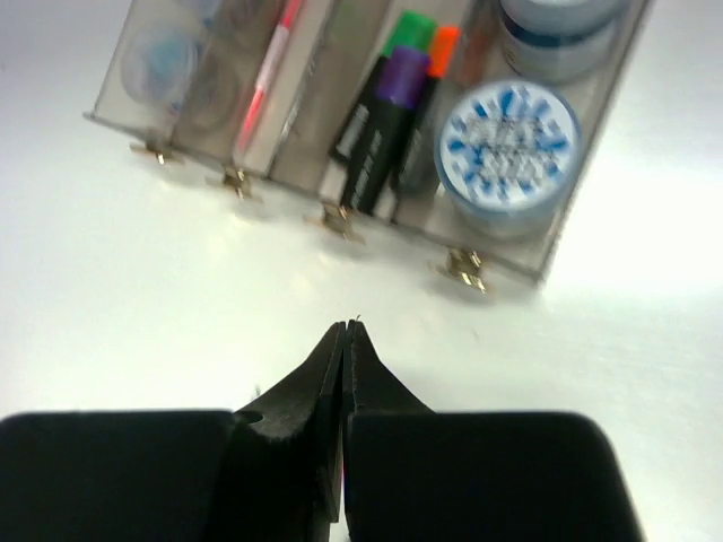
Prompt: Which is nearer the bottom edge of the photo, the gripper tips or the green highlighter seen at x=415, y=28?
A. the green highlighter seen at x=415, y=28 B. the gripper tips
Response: B

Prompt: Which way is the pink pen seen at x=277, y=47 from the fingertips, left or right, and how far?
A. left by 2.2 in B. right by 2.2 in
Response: A

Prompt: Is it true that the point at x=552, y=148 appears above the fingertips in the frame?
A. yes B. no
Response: A

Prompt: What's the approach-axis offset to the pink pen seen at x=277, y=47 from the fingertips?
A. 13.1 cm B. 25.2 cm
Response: B

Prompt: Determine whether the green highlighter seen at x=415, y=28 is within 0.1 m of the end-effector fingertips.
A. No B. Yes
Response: A

